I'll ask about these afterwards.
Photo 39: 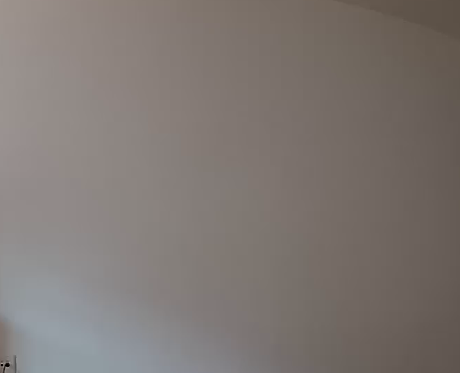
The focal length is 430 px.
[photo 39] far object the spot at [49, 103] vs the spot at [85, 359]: The spot at [49, 103]
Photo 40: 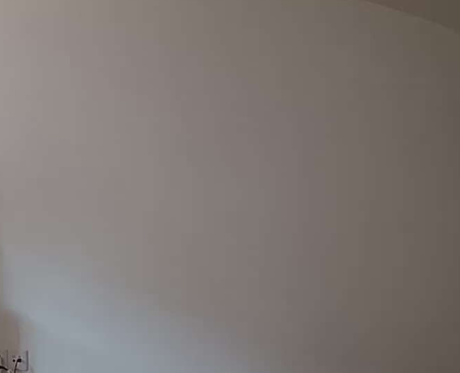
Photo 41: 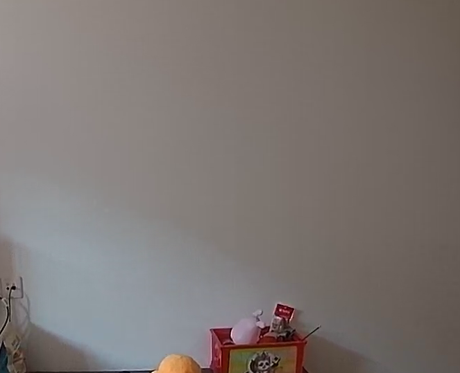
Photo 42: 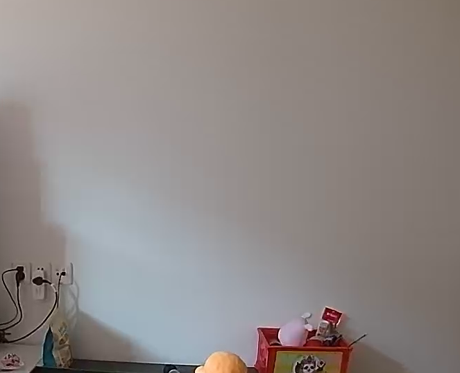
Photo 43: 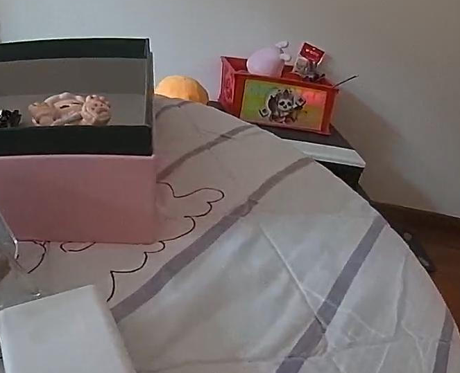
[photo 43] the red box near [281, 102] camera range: 1.28 meters
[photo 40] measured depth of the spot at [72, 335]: 1.51 meters
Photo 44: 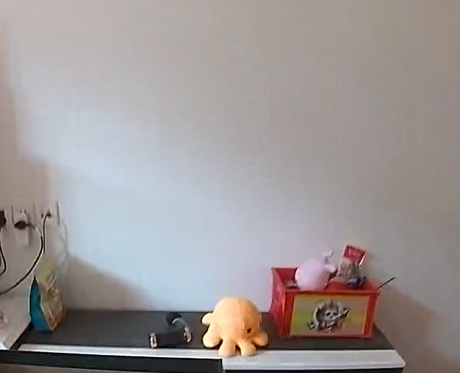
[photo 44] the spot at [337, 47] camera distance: 1.44 meters
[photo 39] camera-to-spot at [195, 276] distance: 1.69 meters
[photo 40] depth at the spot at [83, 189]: 1.67 meters
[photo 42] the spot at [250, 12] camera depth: 1.71 meters
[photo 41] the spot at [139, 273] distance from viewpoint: 1.57 meters
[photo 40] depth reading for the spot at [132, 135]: 1.77 meters
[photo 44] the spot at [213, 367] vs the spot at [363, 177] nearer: The spot at [213, 367]
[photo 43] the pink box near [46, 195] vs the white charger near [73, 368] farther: The pink box
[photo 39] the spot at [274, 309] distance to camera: 1.73 meters
